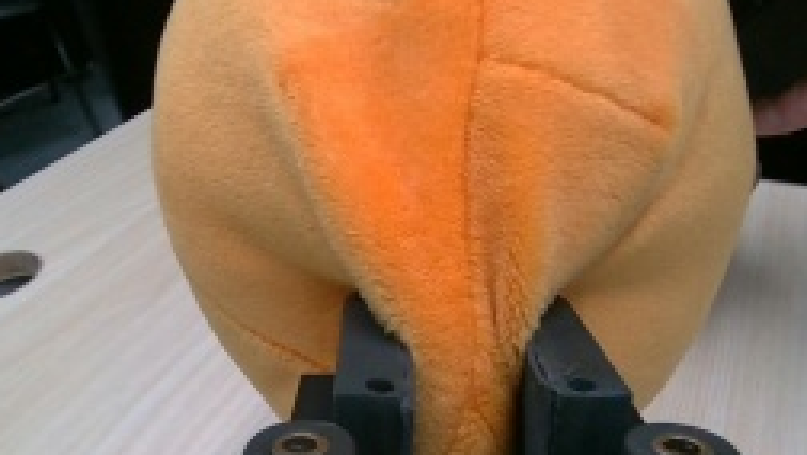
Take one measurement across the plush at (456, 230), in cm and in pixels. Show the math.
Physical size: about 8.5 cm
Edge pixels: (168, 230), (734, 230)
Size in the image = 734 - 168 = 566 px
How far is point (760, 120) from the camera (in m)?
0.253
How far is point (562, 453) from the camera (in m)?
0.076
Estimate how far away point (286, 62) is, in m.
0.079
